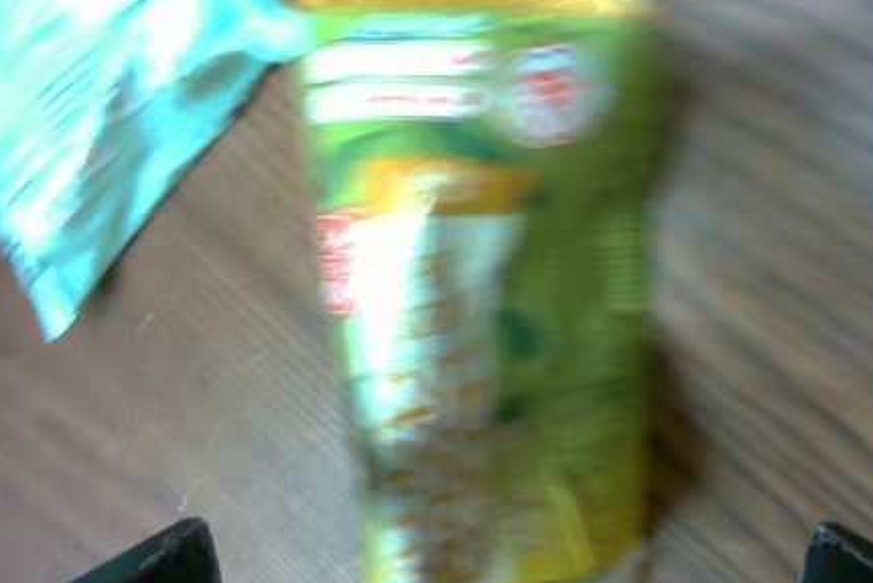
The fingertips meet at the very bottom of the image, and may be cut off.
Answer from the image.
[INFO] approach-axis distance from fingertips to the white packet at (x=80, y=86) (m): 0.09
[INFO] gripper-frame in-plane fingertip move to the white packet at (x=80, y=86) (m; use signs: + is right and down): -0.10, -0.06
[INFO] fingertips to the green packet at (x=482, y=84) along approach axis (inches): 1
